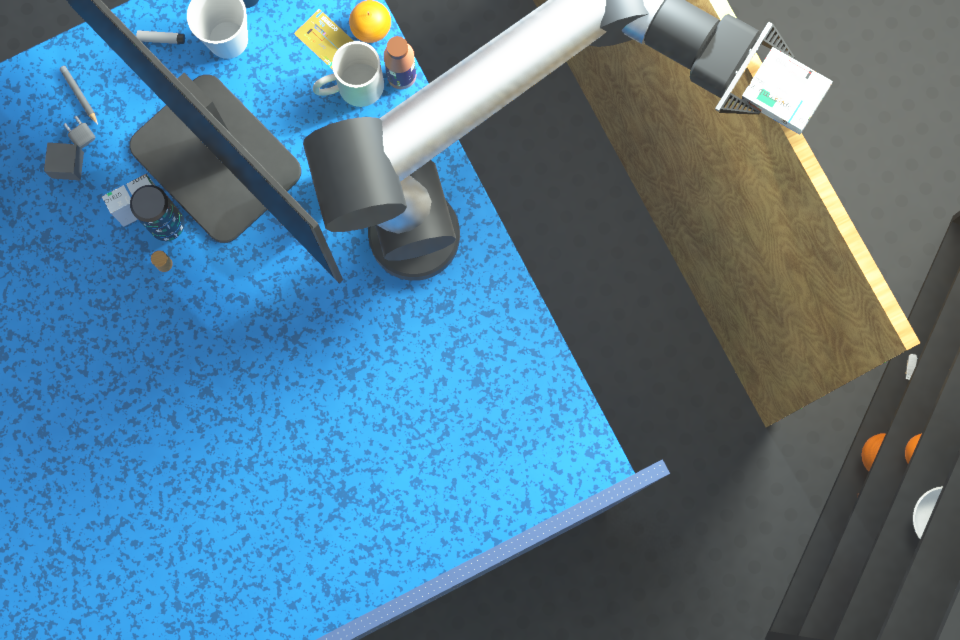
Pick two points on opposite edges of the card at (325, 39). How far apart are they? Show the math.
Physical span ~ 6.4 cm
Endpoints: (306, 21), (337, 50)
Span in the image = sqrt((337 - 306)**2 + (50 - 21)**2) = 42 px
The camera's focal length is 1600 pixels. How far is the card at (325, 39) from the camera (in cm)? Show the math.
Distance from the camera = focal length * physical span / span in the image = 1600 * 6.4 / 42 = 243.8 cm
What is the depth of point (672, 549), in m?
3.032
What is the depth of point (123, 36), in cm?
195.4
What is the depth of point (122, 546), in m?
2.264
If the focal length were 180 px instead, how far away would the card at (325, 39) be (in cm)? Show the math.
Distance from the camera = focal length * physical span / span in the image = 180 * 6.4 / 42 = 27.4 cm
